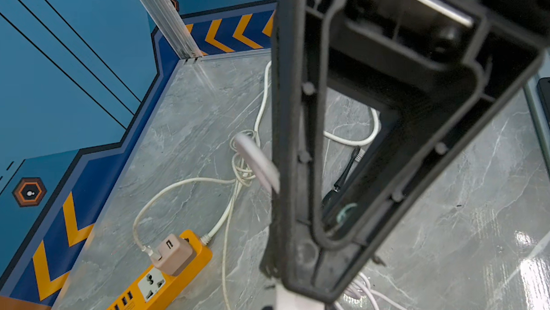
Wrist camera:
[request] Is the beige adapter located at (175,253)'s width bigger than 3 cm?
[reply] Yep
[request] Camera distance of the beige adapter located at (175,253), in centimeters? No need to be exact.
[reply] 40 cm
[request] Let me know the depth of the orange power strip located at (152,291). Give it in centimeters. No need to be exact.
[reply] 42 cm
